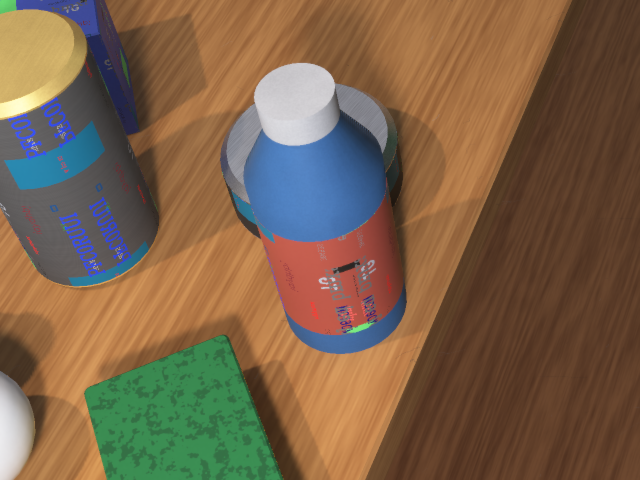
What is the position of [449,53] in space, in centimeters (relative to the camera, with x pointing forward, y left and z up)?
(61.5, -6.9, 10.0)

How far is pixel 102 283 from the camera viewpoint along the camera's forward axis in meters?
0.55

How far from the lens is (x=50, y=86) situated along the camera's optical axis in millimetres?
463

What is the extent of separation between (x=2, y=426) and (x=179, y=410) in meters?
0.07

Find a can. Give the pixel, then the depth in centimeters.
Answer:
[67,156], 48.6 centimeters

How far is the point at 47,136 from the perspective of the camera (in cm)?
47.4

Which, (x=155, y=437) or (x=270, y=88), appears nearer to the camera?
(x=270, y=88)

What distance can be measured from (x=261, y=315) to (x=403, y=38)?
19.1 cm

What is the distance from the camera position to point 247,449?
447 millimetres

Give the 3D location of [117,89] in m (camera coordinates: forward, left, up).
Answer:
(0.589, 0.104, 0.077)

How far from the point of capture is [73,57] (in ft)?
1.55

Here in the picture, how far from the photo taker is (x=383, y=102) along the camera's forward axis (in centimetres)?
60.0

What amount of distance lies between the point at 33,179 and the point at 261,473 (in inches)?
6.28

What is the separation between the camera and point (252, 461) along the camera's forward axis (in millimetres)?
444

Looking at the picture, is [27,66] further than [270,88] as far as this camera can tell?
Yes

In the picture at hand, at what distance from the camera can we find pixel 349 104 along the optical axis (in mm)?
552

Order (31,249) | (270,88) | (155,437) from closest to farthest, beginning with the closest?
(270,88) → (155,437) → (31,249)

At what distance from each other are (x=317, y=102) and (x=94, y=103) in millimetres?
118
